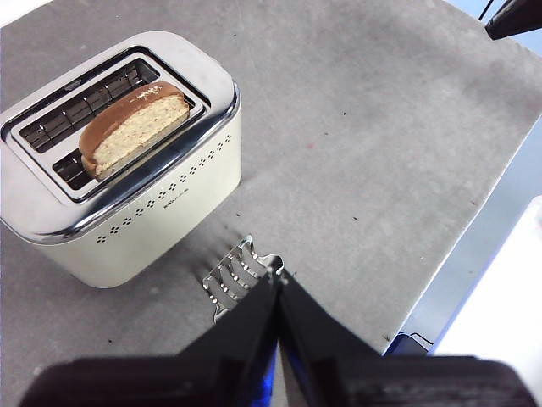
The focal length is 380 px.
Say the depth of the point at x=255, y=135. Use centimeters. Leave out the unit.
60.3
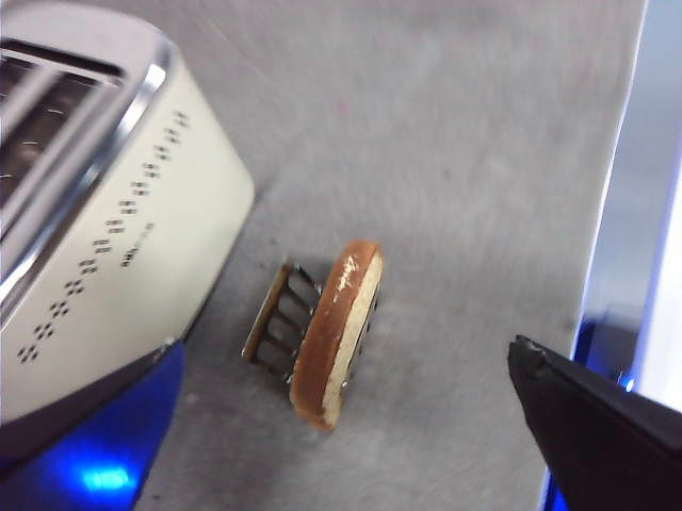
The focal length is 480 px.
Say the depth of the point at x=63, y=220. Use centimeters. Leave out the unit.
25.5
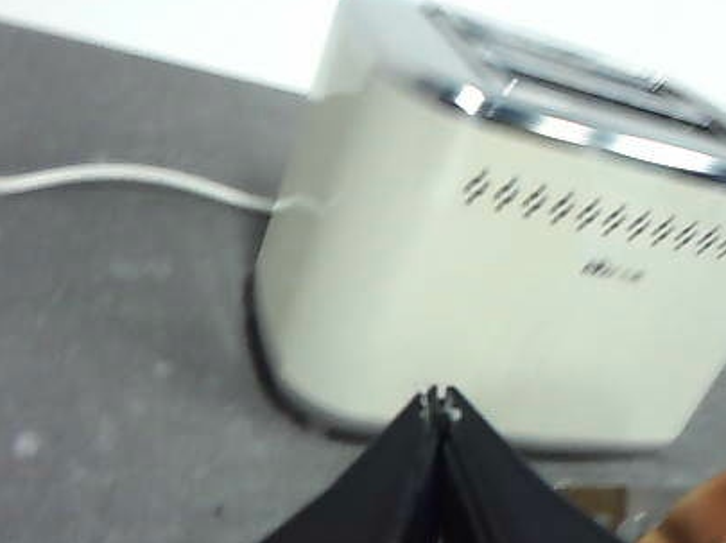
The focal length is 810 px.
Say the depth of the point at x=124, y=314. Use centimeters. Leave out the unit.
42.8
